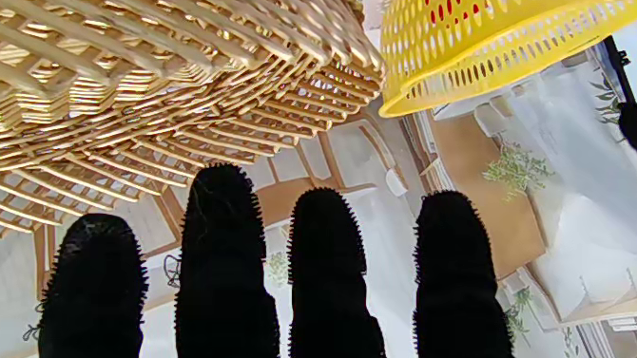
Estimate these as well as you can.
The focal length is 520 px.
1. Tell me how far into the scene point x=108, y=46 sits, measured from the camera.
Approximately 14.4cm.
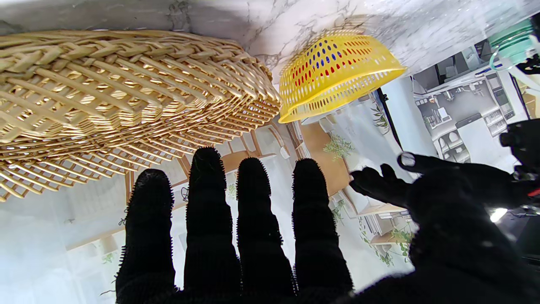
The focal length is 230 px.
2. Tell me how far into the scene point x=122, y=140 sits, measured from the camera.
Approximately 30.3cm.
